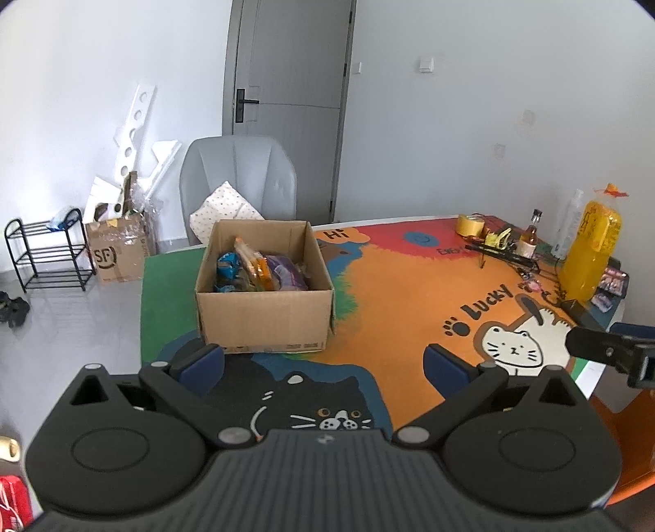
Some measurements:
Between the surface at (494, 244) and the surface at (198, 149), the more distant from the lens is the surface at (198, 149).
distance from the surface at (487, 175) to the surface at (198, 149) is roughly 119cm
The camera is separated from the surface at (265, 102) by 178cm.
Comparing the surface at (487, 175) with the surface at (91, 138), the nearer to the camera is the surface at (487, 175).
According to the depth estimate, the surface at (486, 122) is 104cm from the camera.
